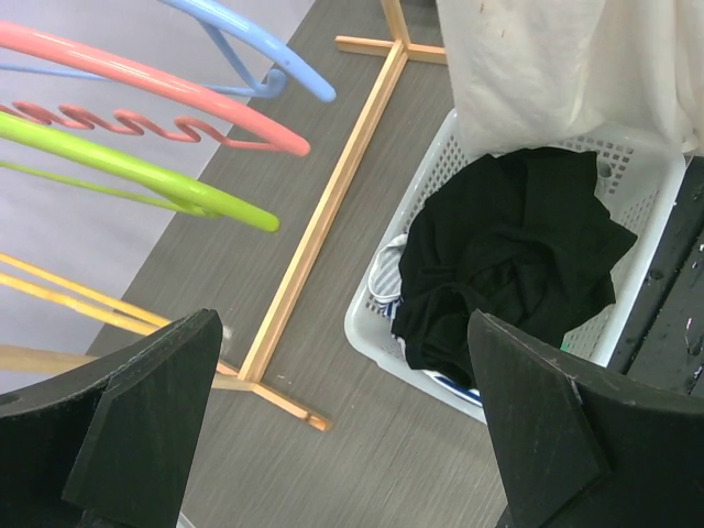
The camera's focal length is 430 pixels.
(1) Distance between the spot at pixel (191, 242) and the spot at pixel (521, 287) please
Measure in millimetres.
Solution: 580
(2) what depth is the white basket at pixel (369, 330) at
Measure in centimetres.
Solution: 51.8
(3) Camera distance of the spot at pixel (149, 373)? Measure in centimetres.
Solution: 9.5
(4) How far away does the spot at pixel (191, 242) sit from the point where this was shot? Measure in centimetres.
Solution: 77.1
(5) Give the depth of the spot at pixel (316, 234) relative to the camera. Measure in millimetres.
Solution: 648
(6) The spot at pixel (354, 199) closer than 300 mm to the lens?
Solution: no
